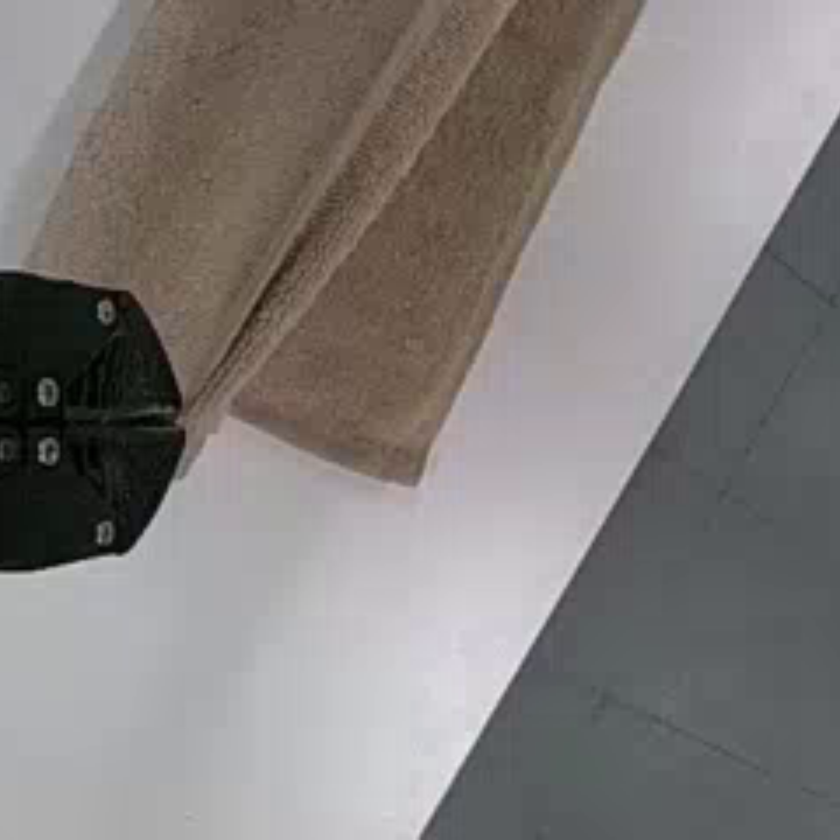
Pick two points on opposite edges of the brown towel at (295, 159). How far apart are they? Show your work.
Actual span ≈ 17.1 cm
Edges: (119, 77), (512, 261)
Span in the image = √((512 − 119)² + (261 − 77)²) = 434 px
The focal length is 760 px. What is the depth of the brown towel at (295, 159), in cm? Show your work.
Distance from the camera = focal length × actual span / span in the image = 760 × 17.1 / 434 = 29.9 cm
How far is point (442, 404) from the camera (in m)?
0.334
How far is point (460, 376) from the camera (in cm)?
33.6
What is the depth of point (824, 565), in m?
1.472
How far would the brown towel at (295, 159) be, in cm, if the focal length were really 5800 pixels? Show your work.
Distance from the camera = focal length × actual span / span in the image = 5800 × 17.1 / 434 = 228.5 cm
